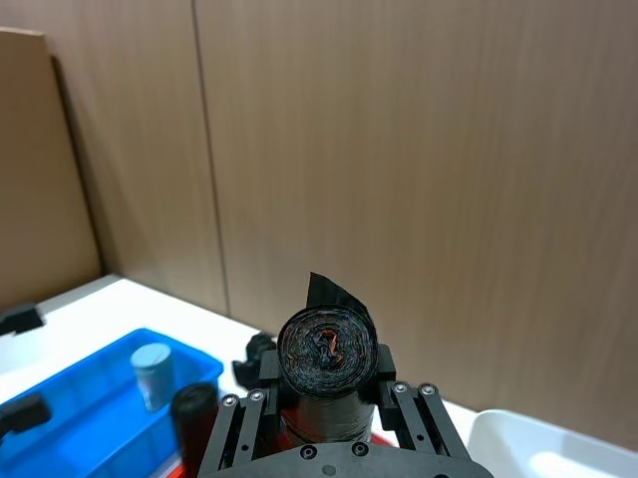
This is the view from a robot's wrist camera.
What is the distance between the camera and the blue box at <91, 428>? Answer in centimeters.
50.5 cm
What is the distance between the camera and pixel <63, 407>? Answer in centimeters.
50.3 cm
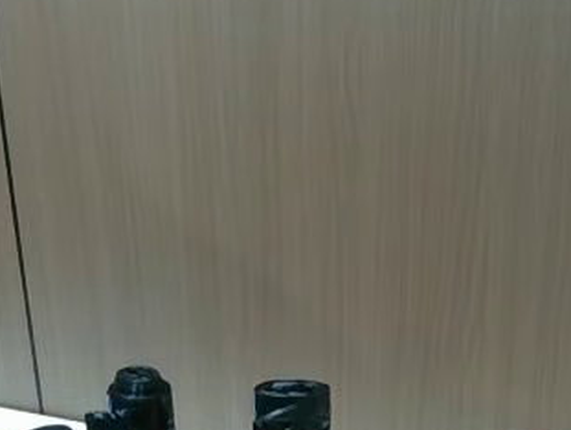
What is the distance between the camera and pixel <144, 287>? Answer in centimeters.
67.0 cm
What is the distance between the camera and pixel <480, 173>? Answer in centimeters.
53.8 cm
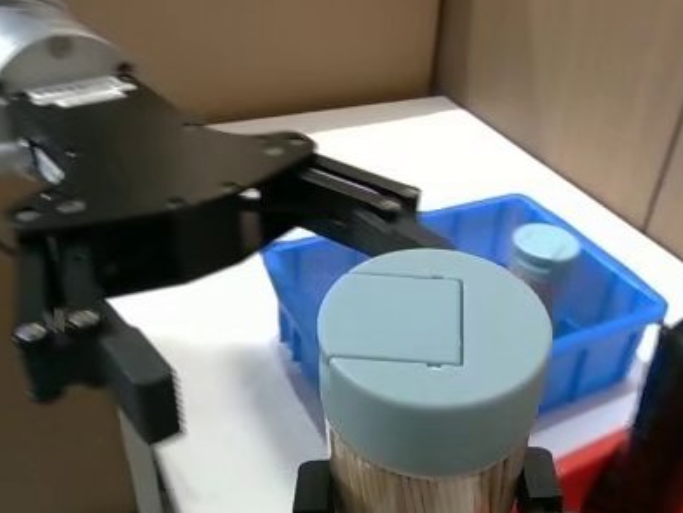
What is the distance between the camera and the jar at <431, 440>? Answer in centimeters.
11.9 cm
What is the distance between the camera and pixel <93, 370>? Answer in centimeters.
15.6 cm
